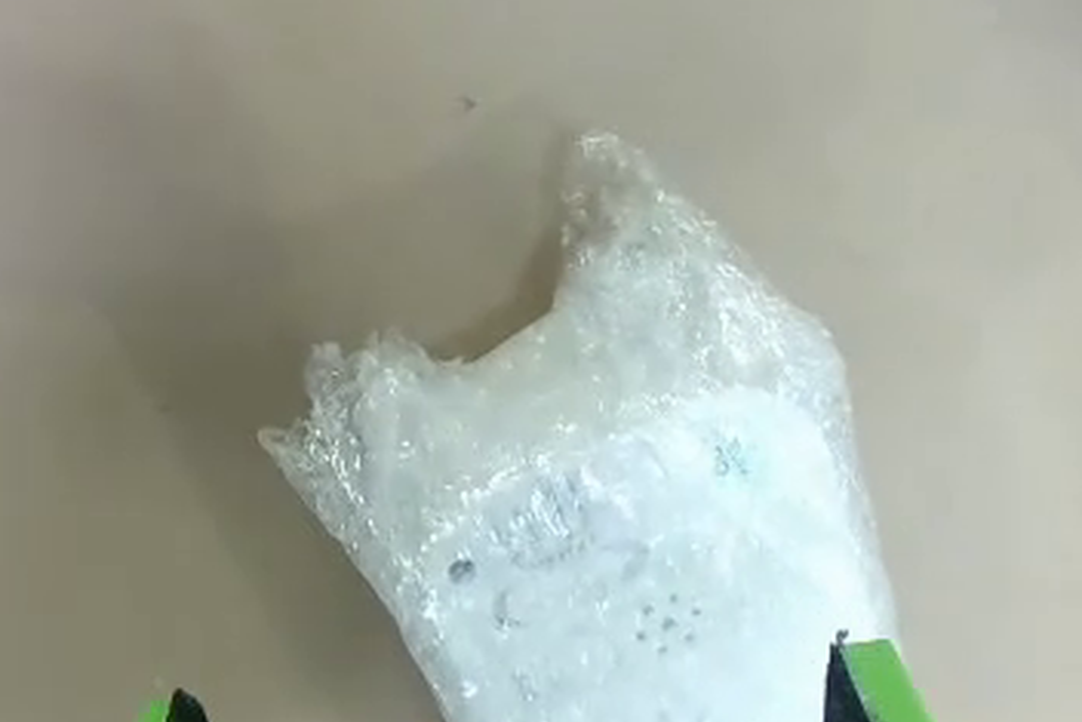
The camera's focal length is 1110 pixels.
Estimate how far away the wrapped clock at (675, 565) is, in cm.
18.2
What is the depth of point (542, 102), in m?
0.200
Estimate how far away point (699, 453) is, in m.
0.166
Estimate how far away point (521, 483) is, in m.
0.164
